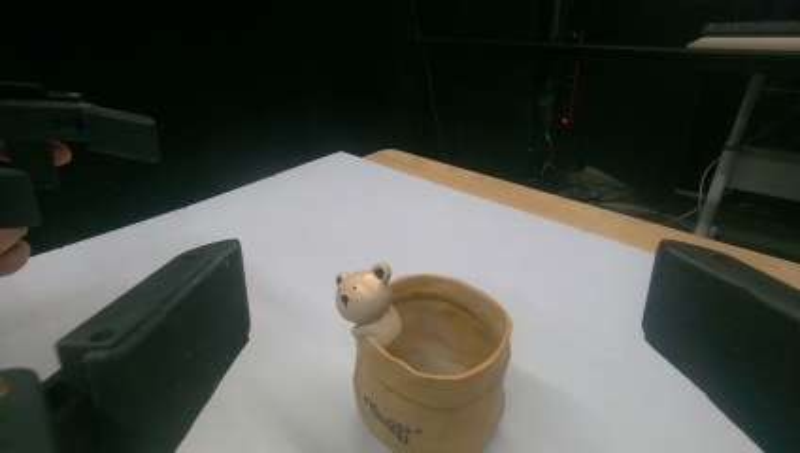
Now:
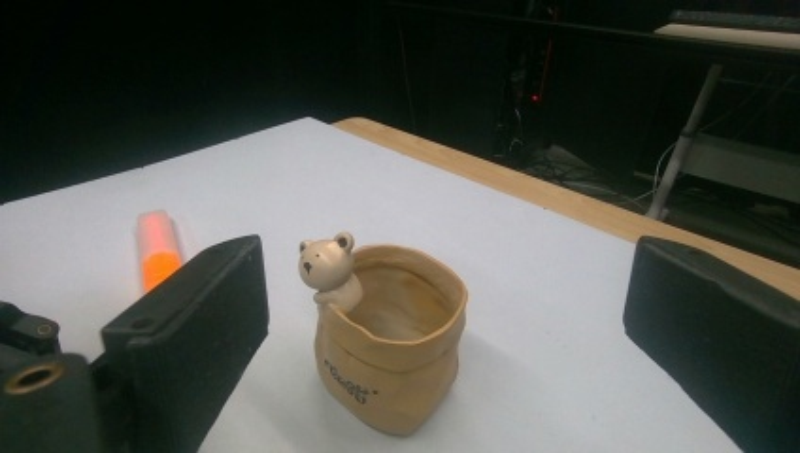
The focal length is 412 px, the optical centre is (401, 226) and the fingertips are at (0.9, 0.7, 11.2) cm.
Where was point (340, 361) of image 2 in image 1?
[380, 398]
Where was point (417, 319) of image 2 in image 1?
[460, 352]
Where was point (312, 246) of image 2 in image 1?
[348, 278]
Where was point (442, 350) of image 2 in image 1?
[487, 384]
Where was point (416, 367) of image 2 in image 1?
[460, 403]
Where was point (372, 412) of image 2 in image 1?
[415, 450]
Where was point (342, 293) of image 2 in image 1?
[380, 326]
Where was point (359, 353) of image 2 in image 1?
[400, 389]
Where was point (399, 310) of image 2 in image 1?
[439, 342]
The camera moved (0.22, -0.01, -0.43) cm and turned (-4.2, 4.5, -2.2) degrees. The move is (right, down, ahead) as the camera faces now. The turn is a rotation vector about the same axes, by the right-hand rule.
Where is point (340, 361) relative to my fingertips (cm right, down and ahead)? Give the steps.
Same point in image 1: (380, 398)
Lens distortion: small
Corrected for the turn = (380, 398) rotated by (4.2, -4.5, 2.2) degrees = (342, 363)
Disparity in x = 342 - 340 = 2 px, too small to triangulate
Depth by eye ≈ 20.9 cm
Right of the camera = (x - centre x) × depth / focal length = (340 - 401) × 20.9 / 412 = -3.1 cm
Down from the camera = (y - centre y) × depth / focal length = (361 - 226) × 20.9 / 412 = 6.8 cm
From the fingertips = (right, down, depth) - fingertips = (-3.1, 6.8, 20.9) - (0.9, 0.7, 11.2) = (-4.0, 6.1, 9.7) cm
Would the fingertips close on that exact spot? no
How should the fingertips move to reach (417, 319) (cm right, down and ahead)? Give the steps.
Same point in image 1: (460, 352)
Lens distortion: small
Corrected for the turn = (460, 352) rotated by (4.2, -4.5, 2.2) degrees = (422, 320)
Disparity in x = 422 - 417 = 5 px, too small to triangulate
Depth by eye ≈ 25.8 cm
Right of the camera = (x - centre x) × depth / focal length = (417 - 401) × 25.8 / 412 = 1.0 cm
Down from the camera = (y - centre y) × depth / focal length = (319 - 226) × 25.8 / 412 = 5.8 cm
From the fingertips = (right, down, depth) - fingertips = (1.0, 5.8, 25.8) - (0.9, 0.7, 11.2) = (0.1, 5.1, 14.6) cm
Would the fingertips close on that exact spot? no
